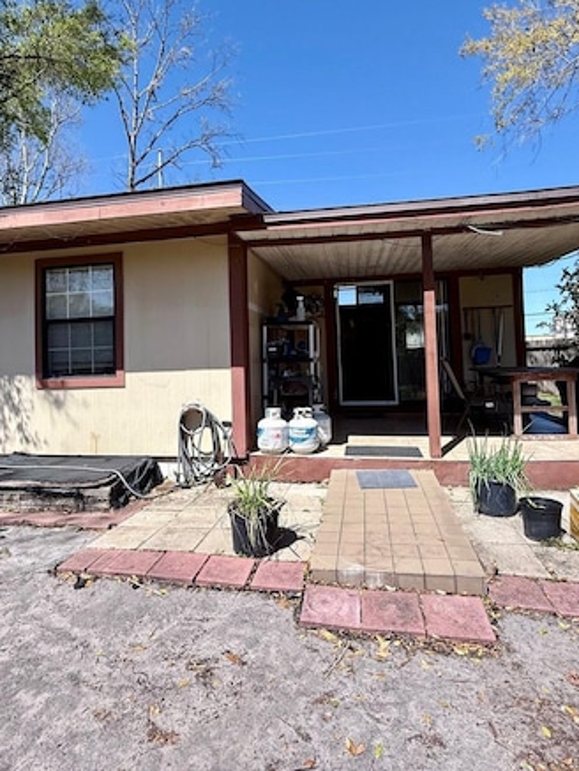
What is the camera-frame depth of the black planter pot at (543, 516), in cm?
339.3
